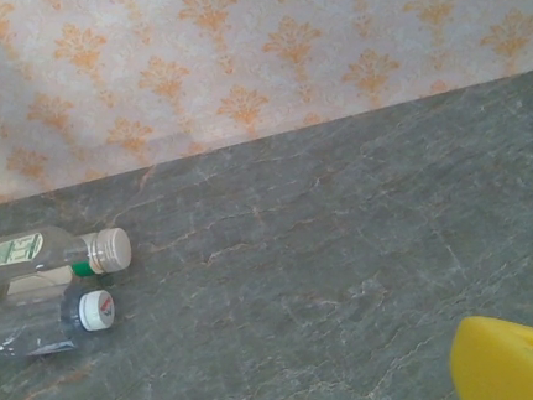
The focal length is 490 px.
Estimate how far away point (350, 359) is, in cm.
34.7
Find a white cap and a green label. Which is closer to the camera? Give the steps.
White cap: pixel (97, 311), depth ≈ 40.4 cm
Green label: pixel (8, 252), depth ≈ 46.5 cm
Comparison: 40.4 < 46.5
Closer to the camera: white cap
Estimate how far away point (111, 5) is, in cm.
47.7
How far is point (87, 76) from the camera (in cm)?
53.0
